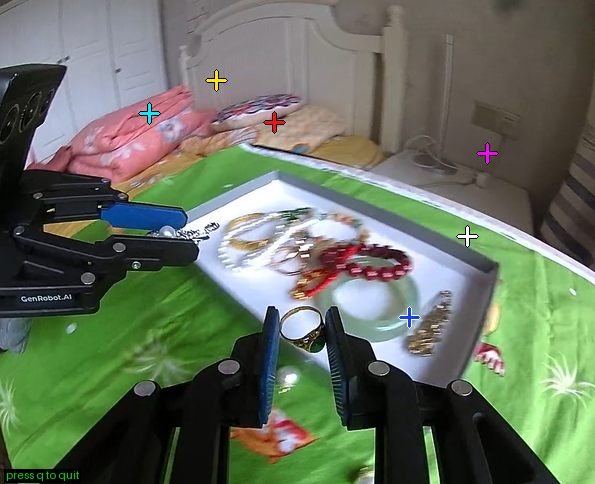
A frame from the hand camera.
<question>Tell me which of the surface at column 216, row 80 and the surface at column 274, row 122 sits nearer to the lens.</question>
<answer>Of the surface at column 216, row 80 and the surface at column 274, row 122, the camera is closer to the surface at column 274, row 122.</answer>
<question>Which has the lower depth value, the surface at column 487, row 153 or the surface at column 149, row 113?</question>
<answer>Of the surface at column 487, row 153 and the surface at column 149, row 113, the camera is closer to the surface at column 487, row 153.</answer>
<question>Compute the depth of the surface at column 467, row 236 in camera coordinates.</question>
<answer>The image puts the surface at column 467, row 236 at a depth of 27.9 centimetres.</answer>
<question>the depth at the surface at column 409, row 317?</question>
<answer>Looking through the camera, the surface at column 409, row 317 is about 17.8 centimetres away.</answer>
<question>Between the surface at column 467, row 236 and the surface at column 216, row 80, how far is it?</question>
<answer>The distance from the surface at column 216, row 80 to the surface at column 467, row 236 is 164.0 centimetres.</answer>
